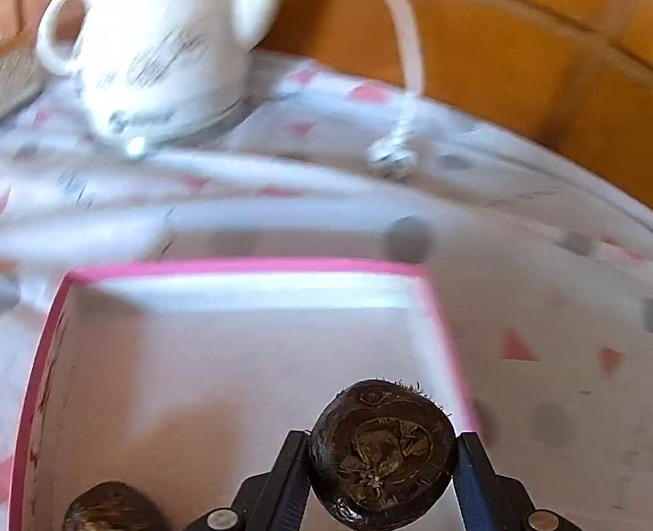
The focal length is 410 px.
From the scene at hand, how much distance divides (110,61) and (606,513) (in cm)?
43.9

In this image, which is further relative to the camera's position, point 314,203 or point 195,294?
point 314,203

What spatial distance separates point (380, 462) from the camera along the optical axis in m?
0.094

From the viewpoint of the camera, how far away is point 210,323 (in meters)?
0.200

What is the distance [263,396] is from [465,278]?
0.475 feet

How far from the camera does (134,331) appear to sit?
19.1 centimetres

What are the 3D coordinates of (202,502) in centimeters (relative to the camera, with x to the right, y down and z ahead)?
(-5.4, 9.3, 14.1)

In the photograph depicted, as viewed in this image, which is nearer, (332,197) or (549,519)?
(549,519)

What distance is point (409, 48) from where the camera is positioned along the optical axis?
9.94 inches

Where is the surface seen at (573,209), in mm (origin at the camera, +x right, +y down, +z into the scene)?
(219, -59, 317)

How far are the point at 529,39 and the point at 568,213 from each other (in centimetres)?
16.8

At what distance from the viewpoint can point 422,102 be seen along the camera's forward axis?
14.11 inches

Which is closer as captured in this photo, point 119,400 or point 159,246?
point 119,400

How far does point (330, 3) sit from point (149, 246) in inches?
11.23

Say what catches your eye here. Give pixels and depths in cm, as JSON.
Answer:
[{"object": "pink-rimmed box", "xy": [251, 268], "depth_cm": 19.8}]

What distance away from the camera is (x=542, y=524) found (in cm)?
5.9

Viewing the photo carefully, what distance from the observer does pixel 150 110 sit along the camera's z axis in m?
0.283

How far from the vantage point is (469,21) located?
0.309m
